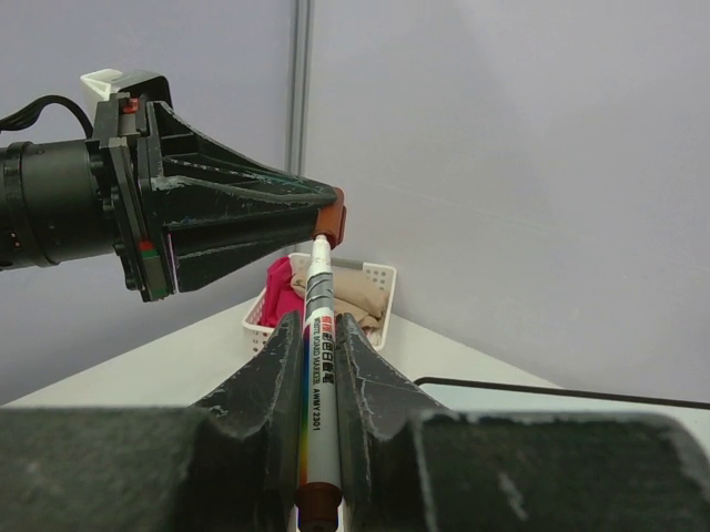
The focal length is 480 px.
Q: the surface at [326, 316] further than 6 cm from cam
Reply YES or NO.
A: YES
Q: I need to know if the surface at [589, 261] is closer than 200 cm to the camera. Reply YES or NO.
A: YES
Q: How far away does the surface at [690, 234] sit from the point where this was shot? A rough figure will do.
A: 63 cm
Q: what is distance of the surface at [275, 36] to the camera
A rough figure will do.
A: 84 cm
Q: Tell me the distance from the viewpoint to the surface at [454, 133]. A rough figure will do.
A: 78 cm
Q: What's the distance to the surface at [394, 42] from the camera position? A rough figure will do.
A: 80 cm
